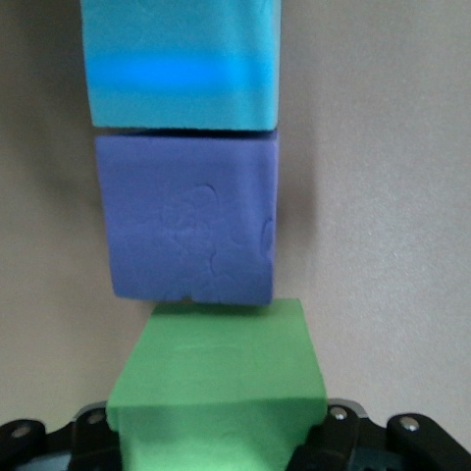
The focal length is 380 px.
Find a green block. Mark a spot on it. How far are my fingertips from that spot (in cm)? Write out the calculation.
Where the fingertips would meet: pixel (226, 375), depth ≈ 16.4 cm
Green block: pixel (218, 383), depth ≈ 10.8 cm
Ahead = object depth - fingertip depth = 10.8 - 16.4 = -5.6 cm
Right of the fingertips ≈ 0.1 cm
Down from the fingertips ≈ -1.8 cm
Distance = sqrt(ahead^2 + right^2 + down^2) = sqrt((-5.6)^2 + 0.1^2 + (-1.8)^2) = 5.9 cm
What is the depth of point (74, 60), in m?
0.170
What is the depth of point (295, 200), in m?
0.182
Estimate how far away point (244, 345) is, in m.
0.126
